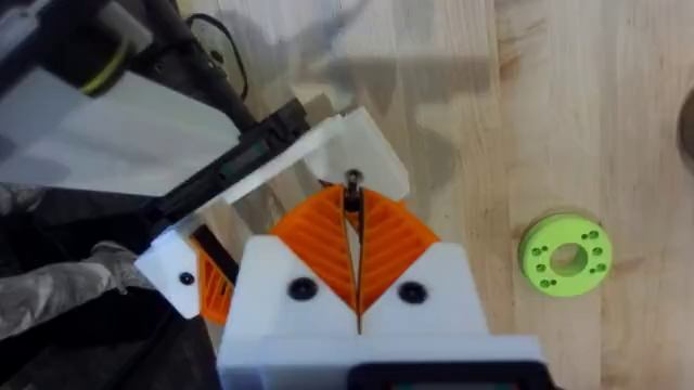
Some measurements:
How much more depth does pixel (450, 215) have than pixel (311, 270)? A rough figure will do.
That's about 0.28 m.

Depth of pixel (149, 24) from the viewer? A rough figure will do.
I'd say 0.20 m.

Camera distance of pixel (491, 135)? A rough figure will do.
Depth: 0.39 m.

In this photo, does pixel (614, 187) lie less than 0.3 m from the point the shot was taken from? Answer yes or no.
No

